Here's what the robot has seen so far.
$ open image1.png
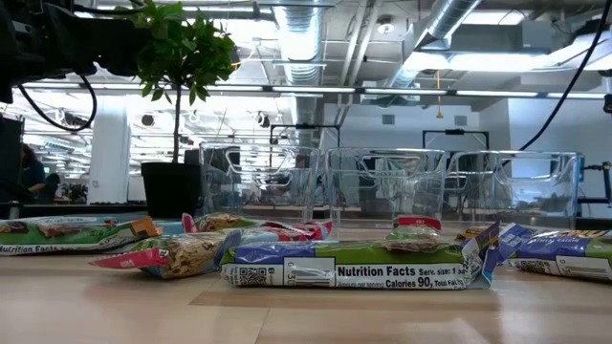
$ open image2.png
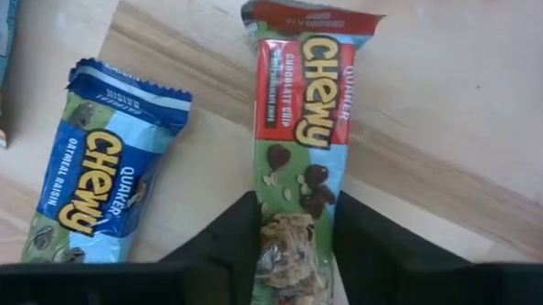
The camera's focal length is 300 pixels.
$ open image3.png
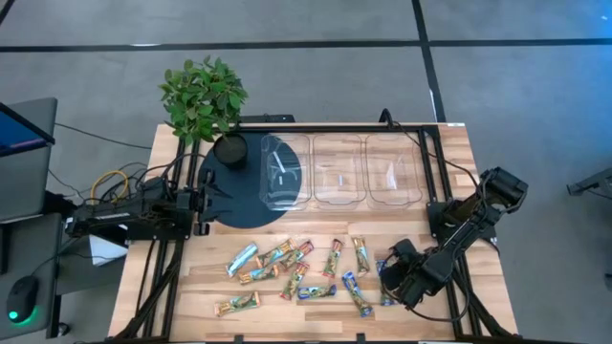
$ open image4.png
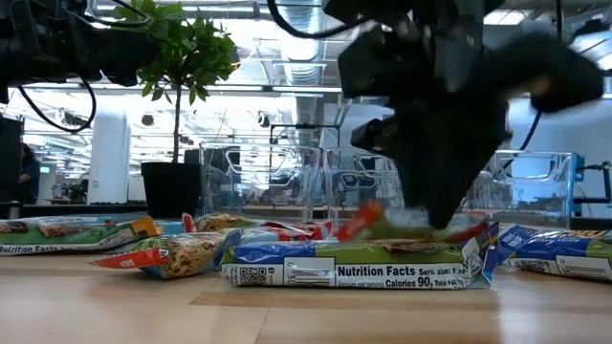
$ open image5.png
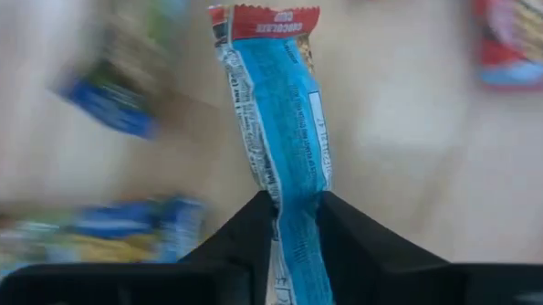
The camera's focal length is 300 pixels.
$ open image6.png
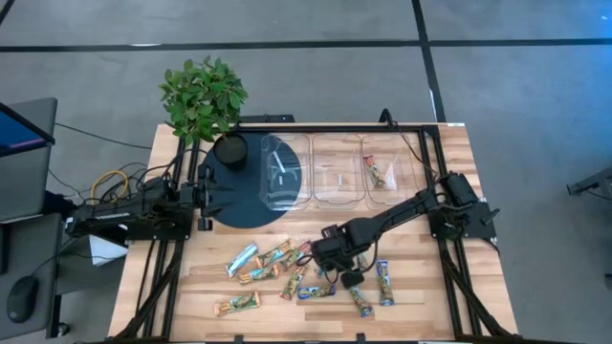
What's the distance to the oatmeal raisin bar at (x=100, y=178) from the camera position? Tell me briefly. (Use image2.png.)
9.1 centimetres, roughly.
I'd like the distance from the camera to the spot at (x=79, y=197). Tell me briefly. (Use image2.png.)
Estimated at 9.1 centimetres.
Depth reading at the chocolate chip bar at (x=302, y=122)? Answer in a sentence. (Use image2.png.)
Its depth is about 9.0 centimetres.
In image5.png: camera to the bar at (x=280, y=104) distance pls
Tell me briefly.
Somewhere near 9.4 centimetres.
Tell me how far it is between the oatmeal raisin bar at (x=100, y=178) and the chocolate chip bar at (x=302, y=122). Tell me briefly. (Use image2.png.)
About 6.5 centimetres, straight-line.
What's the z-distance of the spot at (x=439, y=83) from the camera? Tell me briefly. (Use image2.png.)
10.8 centimetres from the camera.
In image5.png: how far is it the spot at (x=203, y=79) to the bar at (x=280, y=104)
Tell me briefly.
5.1 centimetres
